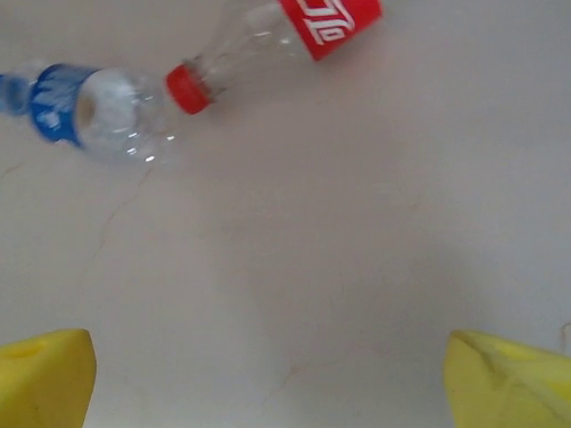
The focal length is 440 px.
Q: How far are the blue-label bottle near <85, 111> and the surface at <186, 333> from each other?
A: 15.4 cm.
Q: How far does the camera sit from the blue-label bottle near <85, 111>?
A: 26.4 cm.
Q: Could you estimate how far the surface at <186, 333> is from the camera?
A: 28.7 cm.
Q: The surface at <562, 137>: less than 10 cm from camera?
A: No.
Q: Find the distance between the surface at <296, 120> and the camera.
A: 27.9 cm.
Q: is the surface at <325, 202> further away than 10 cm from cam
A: Yes.
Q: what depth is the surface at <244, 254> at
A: 28.0 cm.
